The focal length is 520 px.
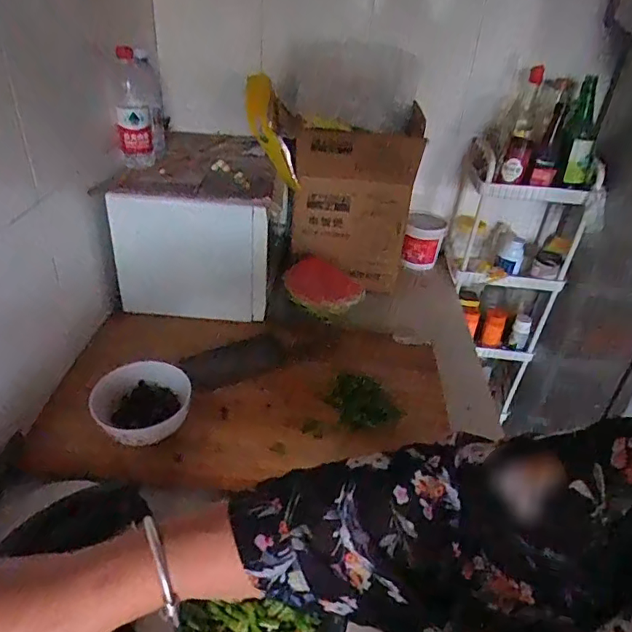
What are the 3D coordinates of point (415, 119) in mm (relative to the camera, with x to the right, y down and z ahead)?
(220, -436, 1147)

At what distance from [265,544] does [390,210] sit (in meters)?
0.93

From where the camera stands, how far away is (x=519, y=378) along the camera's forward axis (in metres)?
1.54

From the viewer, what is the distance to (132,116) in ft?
3.30

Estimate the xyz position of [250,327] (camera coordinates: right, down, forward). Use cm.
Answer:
(-14.2, 2.5, 112.4)

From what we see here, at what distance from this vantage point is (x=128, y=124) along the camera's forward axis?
1009mm

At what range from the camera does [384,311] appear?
1.41 m

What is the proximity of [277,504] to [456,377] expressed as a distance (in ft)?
4.29

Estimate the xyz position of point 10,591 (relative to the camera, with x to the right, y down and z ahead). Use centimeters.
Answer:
(-15.8, 14.2, 26.7)

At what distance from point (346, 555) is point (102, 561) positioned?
0.453 feet

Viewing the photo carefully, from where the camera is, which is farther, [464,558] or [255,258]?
[255,258]

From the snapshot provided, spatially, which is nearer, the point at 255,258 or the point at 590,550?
the point at 590,550

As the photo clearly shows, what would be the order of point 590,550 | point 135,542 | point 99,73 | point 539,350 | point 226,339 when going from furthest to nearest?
point 539,350 > point 226,339 > point 99,73 > point 135,542 > point 590,550

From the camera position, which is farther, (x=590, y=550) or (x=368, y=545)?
(x=368, y=545)

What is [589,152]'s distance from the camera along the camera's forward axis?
1.25 m

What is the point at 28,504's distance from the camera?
2.414 feet

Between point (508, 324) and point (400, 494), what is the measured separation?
4.162 feet

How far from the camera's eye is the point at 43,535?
0.63m

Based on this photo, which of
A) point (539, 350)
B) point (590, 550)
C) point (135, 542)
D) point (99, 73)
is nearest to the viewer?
point (590, 550)

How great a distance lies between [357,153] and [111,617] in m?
0.98

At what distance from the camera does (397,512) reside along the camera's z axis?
1.040 ft

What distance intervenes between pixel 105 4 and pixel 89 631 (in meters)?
0.99

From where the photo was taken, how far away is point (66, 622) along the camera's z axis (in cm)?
26.6
